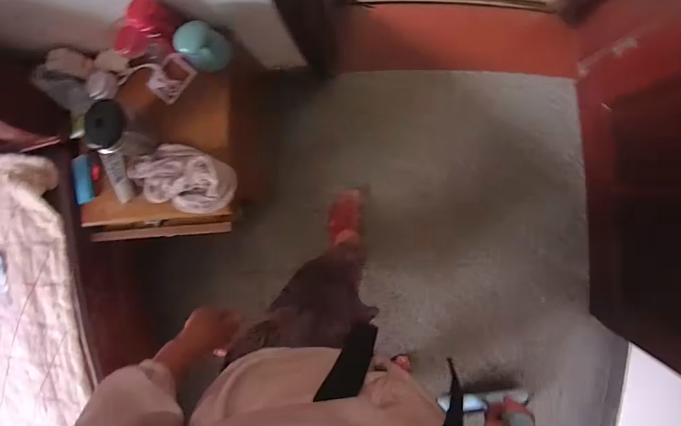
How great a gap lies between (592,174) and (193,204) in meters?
1.133

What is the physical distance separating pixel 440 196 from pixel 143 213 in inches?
32.85

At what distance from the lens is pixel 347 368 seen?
1.207 ft

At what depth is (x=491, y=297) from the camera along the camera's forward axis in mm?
1260

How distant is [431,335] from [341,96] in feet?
2.570

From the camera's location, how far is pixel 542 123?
3.990 feet

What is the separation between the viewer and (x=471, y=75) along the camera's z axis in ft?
4.032

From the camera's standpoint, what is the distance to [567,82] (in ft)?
3.912

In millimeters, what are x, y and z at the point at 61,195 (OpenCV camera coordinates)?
(-671, -61, 865)

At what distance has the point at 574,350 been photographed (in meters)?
1.238

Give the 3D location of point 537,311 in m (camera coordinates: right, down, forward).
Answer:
(0.632, 0.311, 1.245)

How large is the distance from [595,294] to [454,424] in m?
1.097

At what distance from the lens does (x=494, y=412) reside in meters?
0.568

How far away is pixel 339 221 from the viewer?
49.79 inches

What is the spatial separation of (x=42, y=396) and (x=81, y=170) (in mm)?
641

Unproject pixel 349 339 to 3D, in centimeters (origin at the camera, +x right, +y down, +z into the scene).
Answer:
(0.9, 13.0, 42.7)

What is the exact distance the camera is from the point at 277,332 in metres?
0.531
